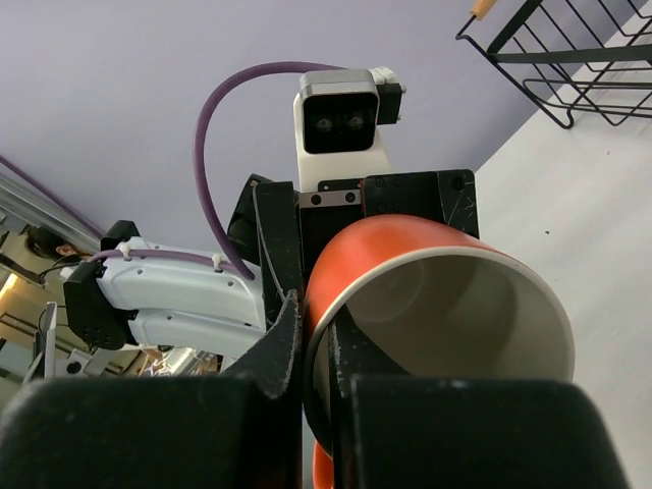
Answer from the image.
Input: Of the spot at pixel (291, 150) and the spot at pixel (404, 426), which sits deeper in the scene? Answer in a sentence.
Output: The spot at pixel (291, 150) is the farther one.
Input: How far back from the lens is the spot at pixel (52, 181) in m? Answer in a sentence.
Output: The camera is 0.666 m from the spot at pixel (52, 181).
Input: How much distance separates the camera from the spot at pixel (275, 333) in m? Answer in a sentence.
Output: Its depth is about 0.103 m.
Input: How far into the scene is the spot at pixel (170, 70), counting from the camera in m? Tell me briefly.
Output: Looks like 0.594 m.
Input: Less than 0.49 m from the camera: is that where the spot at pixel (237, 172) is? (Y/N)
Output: N
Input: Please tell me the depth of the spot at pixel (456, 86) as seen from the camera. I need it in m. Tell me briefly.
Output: 0.621 m, roughly.
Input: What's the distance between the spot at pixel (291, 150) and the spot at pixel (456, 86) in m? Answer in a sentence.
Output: The distance is about 0.280 m.
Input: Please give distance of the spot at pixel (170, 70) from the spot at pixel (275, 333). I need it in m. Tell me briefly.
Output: Approximately 0.609 m.
